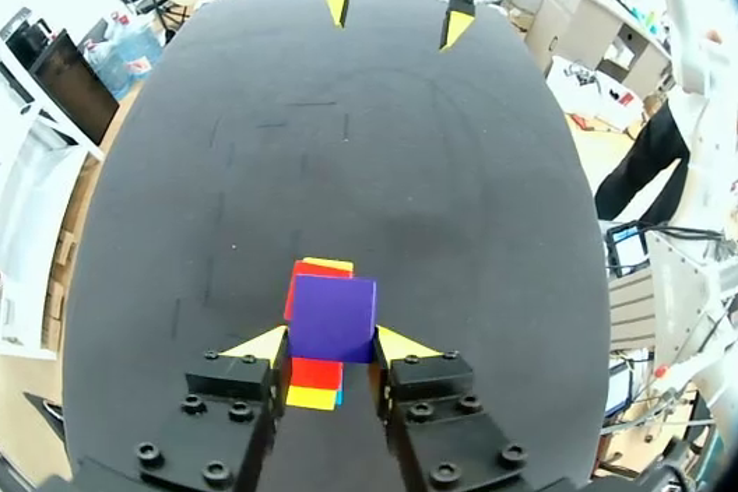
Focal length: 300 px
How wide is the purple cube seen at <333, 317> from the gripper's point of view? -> 3.0 cm
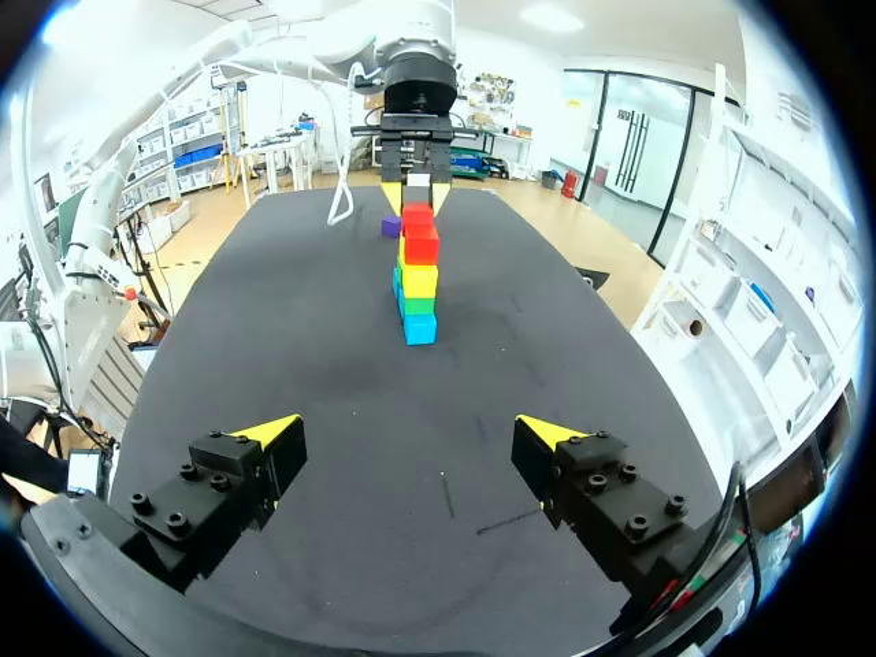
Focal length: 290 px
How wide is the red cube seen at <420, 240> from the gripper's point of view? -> 3.1 cm
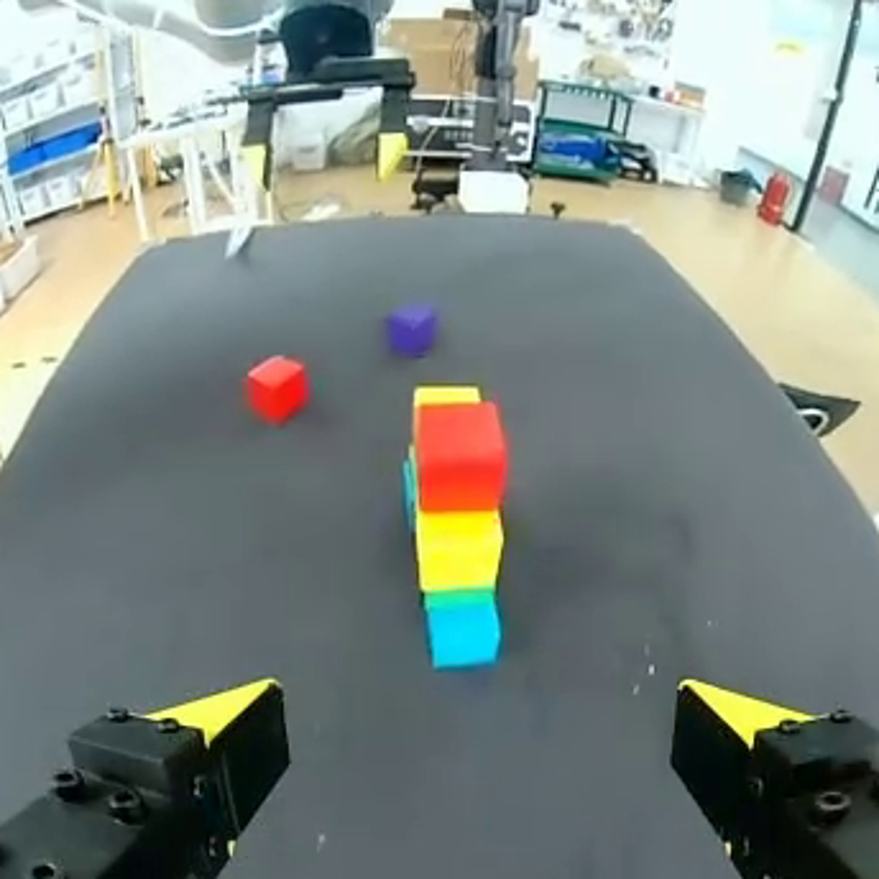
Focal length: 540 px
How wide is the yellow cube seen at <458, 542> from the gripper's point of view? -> 3.2 cm
